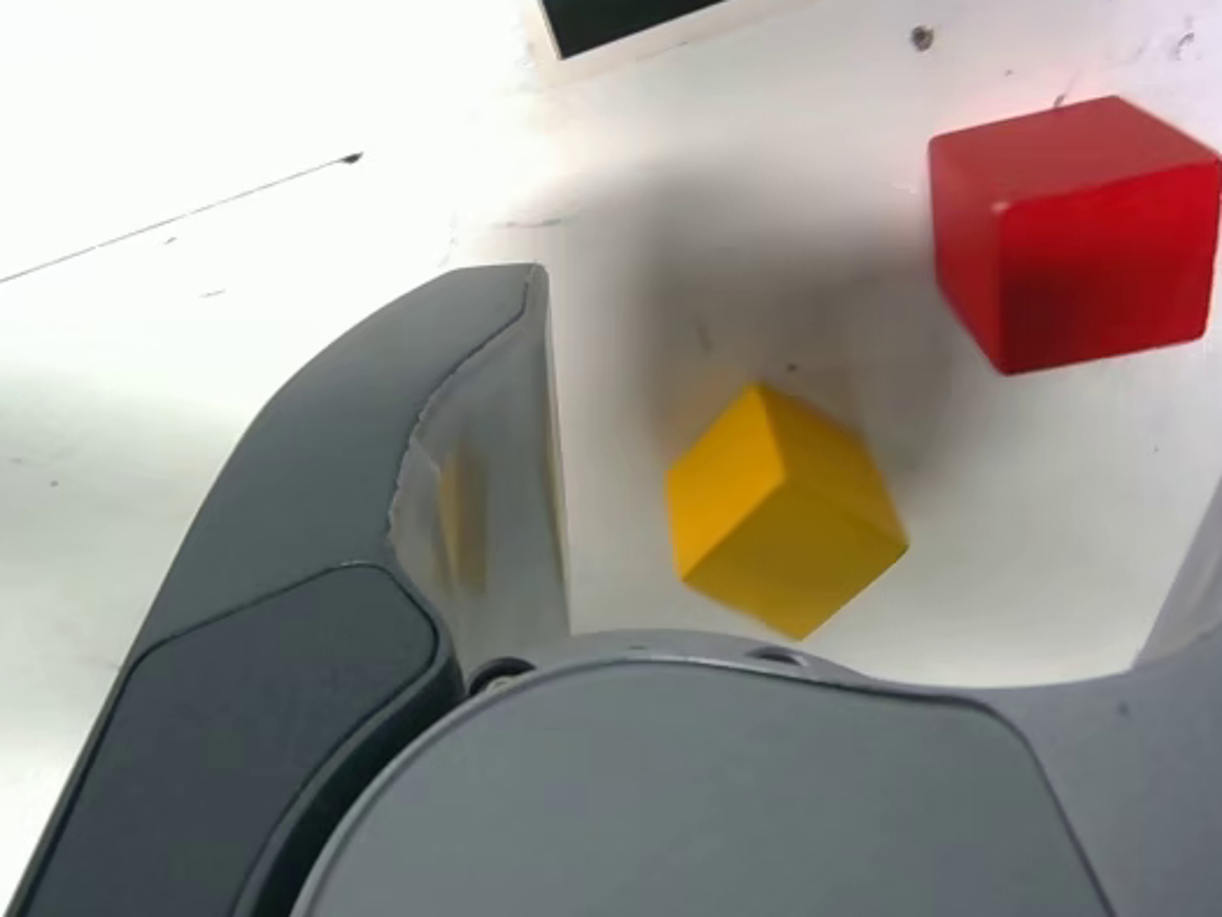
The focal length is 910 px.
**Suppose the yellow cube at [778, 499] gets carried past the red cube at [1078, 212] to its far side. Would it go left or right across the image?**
right

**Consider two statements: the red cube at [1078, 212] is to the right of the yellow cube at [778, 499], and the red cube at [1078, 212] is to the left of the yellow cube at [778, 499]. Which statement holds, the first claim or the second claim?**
the first claim

